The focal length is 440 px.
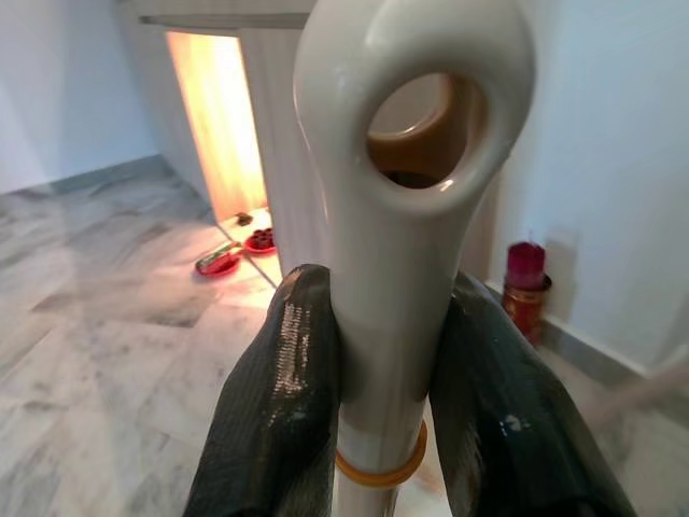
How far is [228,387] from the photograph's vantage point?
2.56 inches

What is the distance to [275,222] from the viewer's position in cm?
121.4

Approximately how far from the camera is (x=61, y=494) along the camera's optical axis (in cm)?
90.6

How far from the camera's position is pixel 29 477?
3.091 ft

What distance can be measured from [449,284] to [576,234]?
3.276ft

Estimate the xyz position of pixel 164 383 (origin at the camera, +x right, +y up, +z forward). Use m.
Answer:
(-0.473, -0.322, 1.123)

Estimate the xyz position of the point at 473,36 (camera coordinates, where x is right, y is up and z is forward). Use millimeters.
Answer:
(17, 31, 61)

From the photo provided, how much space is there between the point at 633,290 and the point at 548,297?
207 mm

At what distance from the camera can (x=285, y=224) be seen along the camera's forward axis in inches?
44.89

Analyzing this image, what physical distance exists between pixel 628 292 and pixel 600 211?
17.6cm

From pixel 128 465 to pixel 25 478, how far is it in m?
0.217

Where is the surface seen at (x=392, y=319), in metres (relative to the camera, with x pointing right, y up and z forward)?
(0.007, -0.010, 0.070)

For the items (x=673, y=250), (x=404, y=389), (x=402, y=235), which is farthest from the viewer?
(x=673, y=250)

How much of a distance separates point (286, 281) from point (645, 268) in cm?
97.0

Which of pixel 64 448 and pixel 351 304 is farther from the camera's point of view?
pixel 64 448

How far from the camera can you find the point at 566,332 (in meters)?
1.054

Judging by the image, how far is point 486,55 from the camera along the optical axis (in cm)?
6.3

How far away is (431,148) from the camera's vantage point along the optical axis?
0.211 ft

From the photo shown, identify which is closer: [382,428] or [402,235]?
[402,235]

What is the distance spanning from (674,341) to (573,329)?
0.194m

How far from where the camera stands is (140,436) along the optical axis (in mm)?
997

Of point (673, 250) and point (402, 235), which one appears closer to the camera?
point (402, 235)

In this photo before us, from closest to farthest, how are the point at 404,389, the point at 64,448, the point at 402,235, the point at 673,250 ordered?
1. the point at 402,235
2. the point at 404,389
3. the point at 673,250
4. the point at 64,448
